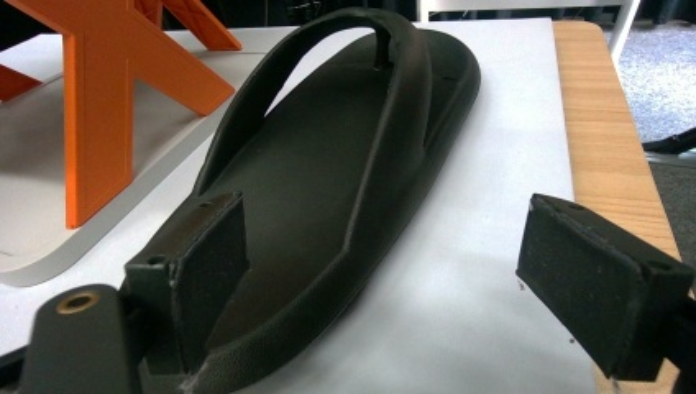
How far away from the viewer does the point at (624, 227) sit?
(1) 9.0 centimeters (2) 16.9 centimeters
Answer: 2
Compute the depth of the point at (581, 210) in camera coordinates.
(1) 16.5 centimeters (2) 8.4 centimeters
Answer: 2
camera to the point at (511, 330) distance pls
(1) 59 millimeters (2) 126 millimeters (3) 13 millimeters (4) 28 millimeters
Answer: 2
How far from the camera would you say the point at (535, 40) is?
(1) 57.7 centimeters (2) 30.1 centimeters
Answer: 2
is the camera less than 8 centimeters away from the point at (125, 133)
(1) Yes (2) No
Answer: 2
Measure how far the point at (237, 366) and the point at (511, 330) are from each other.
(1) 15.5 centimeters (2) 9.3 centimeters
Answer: 2
